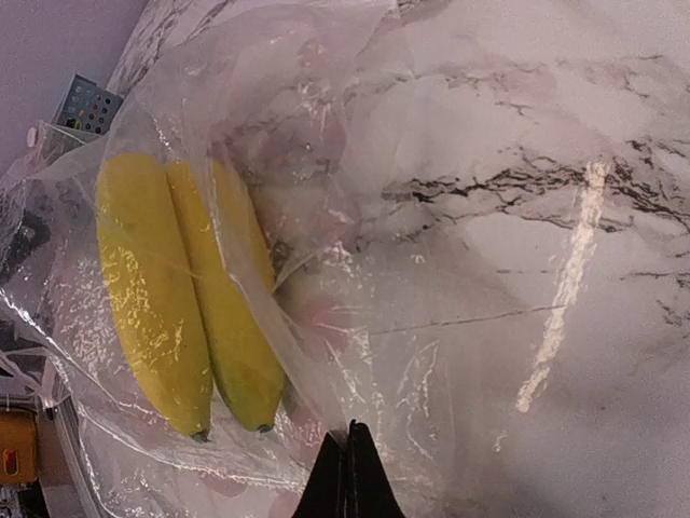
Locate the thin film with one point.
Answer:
(366, 227)

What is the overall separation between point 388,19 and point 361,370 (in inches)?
5.86

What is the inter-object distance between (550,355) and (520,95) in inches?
3.17

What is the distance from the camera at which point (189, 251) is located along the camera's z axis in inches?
4.92

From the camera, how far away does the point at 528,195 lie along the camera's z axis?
98 mm

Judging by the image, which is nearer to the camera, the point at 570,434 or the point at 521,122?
the point at 570,434

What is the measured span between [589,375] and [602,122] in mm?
72

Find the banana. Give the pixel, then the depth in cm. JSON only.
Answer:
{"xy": [177, 290], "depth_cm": 11.7}

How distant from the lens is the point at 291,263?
148mm

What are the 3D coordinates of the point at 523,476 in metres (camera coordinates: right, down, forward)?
(0.053, 0.062, 0.083)

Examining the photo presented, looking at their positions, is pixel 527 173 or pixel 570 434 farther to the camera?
pixel 527 173

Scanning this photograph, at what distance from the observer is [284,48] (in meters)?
0.179

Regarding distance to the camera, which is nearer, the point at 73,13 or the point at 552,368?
the point at 552,368

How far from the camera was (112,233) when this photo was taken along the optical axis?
0.383 feet

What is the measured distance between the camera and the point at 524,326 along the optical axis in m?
0.093

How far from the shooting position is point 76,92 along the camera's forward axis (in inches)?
14.45

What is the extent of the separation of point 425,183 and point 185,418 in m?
0.114

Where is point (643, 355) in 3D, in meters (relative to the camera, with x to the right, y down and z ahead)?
(0.079, 0.025, 0.070)

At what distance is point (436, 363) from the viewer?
107 millimetres
